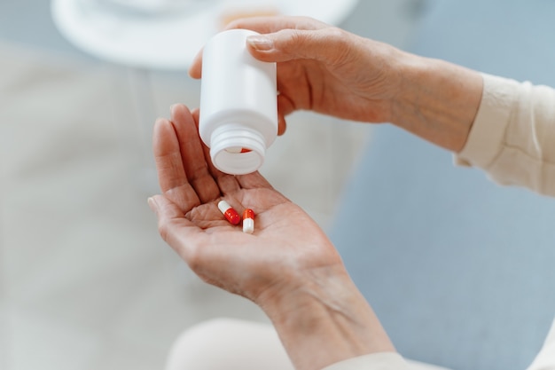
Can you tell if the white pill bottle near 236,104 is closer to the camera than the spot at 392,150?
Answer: yes
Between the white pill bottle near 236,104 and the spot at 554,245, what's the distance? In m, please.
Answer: 0.343 m
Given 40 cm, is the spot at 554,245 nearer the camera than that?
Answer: no
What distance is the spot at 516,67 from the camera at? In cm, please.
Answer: 100.8 cm
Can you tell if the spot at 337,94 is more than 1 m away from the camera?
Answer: no
